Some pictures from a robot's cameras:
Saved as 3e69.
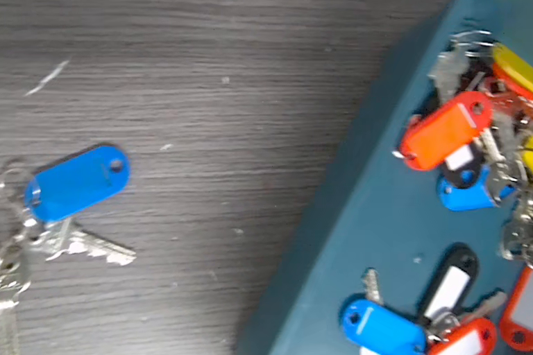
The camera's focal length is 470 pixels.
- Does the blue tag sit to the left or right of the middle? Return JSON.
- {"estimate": "left"}
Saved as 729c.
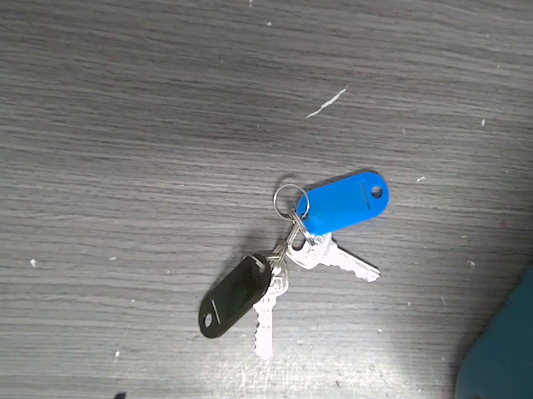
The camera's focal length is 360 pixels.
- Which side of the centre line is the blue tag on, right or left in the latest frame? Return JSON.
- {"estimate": "right"}
